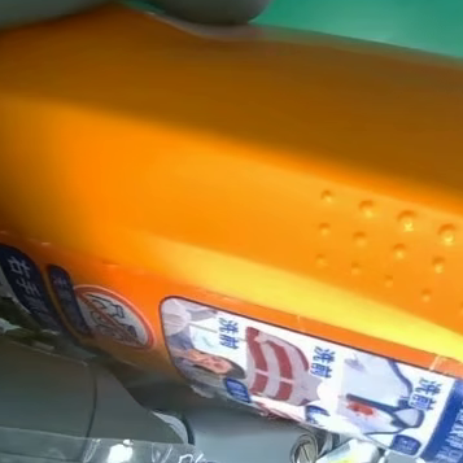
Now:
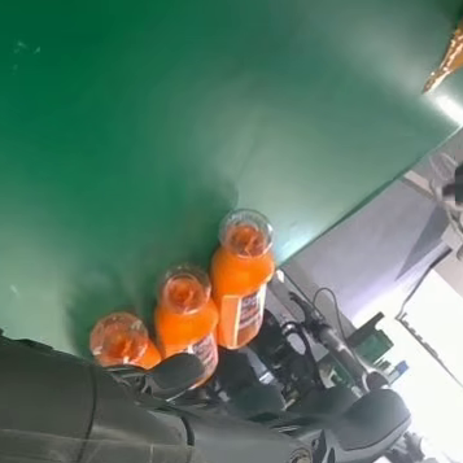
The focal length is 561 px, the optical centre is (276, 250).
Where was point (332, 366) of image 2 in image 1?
hidden
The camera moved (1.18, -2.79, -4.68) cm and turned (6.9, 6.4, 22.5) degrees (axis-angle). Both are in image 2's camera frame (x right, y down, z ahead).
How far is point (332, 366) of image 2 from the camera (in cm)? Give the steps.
Match in image 1: hidden, so can't triangulate
Depth by eye: about 117.3 cm
